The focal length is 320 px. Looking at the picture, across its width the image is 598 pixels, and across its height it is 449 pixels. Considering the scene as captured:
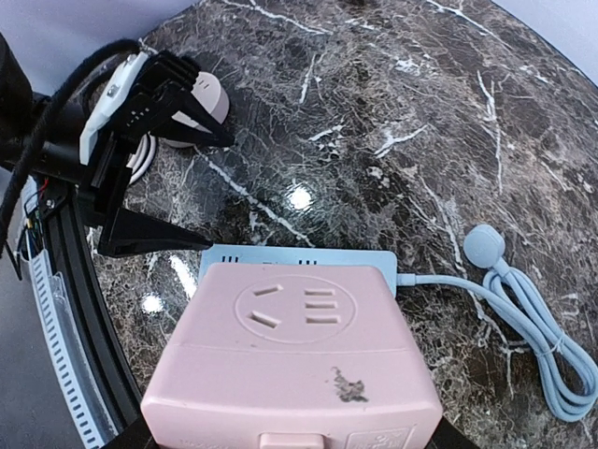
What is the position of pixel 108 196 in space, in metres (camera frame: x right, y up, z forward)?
(-0.132, 0.021, 0.207)

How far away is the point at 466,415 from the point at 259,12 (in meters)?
0.589

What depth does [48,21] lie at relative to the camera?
0.383 metres

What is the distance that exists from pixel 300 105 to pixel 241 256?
7.50 inches

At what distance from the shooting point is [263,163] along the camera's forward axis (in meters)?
0.339

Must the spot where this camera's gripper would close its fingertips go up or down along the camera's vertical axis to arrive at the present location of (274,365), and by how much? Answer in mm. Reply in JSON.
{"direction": "up", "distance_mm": 23}

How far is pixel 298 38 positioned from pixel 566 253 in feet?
1.387

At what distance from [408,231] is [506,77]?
10.08 inches

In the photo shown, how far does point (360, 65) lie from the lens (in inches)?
14.07

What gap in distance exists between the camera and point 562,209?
25.3 centimetres

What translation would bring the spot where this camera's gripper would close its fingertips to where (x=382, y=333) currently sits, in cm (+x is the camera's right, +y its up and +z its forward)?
(2.2, 2.6, -2.2)

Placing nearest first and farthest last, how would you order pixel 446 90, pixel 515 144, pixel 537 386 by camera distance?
pixel 537 386, pixel 515 144, pixel 446 90

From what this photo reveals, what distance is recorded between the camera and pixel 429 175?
29.7 centimetres

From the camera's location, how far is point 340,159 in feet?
1.055

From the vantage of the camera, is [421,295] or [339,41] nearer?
[421,295]

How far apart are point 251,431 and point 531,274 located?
30.5cm

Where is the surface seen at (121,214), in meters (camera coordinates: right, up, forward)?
(-0.105, 0.007, 0.182)

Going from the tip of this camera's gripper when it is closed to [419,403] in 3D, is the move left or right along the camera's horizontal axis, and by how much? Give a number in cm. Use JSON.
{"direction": "right", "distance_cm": 2.4}

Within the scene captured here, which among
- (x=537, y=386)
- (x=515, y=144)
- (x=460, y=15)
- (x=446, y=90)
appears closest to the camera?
(x=537, y=386)

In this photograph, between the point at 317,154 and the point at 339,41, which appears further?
the point at 339,41

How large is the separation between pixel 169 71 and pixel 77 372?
362 millimetres

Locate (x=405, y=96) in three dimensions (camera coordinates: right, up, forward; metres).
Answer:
(0.131, 0.147, 0.331)

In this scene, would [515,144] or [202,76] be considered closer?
[515,144]

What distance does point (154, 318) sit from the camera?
0.308 metres

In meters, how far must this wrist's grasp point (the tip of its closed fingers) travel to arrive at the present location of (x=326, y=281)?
0.037

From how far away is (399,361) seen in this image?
0.203 ft

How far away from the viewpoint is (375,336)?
70 millimetres
